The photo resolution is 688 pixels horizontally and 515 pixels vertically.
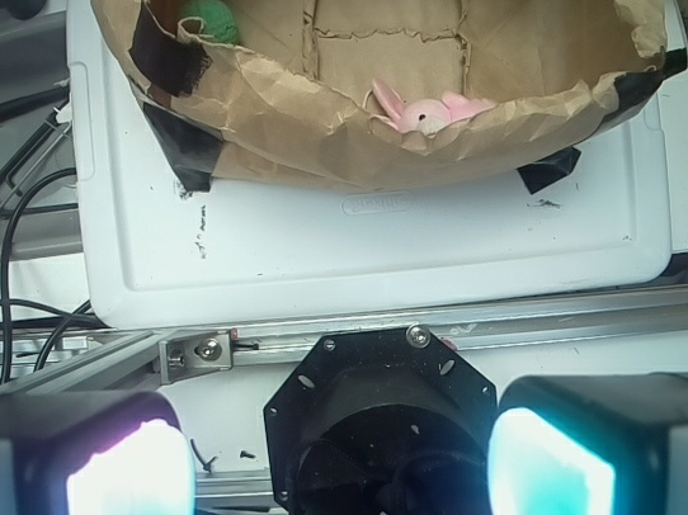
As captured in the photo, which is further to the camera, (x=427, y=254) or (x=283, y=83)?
(x=427, y=254)

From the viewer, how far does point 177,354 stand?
281 mm

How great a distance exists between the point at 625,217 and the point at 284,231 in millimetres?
243

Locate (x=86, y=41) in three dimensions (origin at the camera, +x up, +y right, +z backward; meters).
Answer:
(0.165, -0.194, -0.299)

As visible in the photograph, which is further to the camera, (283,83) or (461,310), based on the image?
(461,310)

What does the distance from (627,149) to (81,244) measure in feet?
1.384

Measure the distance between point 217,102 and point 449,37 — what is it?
0.195 meters

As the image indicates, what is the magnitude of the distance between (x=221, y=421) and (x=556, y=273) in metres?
0.259

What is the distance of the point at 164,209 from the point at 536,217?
0.265 meters

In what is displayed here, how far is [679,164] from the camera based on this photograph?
0.987 feet

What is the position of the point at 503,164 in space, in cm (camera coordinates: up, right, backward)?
(4.3, 7.4, -19.7)

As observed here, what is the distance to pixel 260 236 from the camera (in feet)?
0.967

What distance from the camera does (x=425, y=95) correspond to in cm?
29.6

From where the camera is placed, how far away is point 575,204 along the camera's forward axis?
299mm

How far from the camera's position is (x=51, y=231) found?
33.4cm

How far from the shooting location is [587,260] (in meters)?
0.294

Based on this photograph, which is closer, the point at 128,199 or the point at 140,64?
the point at 140,64

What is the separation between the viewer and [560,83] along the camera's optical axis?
0.928 feet

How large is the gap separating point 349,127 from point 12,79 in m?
0.374

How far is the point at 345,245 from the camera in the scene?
295 millimetres

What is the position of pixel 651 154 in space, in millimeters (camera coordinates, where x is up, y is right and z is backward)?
(76, 226, -301)
